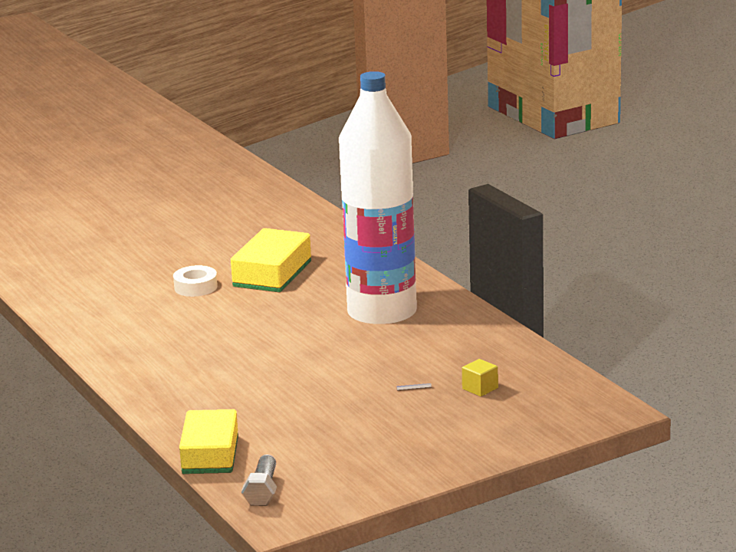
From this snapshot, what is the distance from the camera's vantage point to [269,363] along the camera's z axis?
237.7 cm

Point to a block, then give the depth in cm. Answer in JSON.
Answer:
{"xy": [480, 377], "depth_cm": 226.4}

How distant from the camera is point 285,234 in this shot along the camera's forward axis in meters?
2.636

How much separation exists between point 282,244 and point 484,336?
1.095 feet

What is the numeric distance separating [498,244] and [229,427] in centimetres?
174.0

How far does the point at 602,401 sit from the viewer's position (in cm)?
225.4

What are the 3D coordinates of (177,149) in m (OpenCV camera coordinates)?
(-0.297, -0.196, 3.070)

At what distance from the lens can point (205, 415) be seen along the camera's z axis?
218.7 cm

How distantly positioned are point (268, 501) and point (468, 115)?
3747 millimetres

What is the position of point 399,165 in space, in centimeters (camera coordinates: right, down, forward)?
(3.9, -13.4, 239.0)

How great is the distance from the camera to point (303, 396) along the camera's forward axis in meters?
2.293

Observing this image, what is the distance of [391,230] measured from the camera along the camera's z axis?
2416 mm

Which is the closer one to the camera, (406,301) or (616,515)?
(406,301)

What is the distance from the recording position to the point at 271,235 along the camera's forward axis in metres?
2.633

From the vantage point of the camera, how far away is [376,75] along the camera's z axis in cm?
237.7

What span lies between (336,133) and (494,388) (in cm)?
339.5

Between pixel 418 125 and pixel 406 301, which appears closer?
pixel 406 301

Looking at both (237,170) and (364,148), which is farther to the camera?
(237,170)
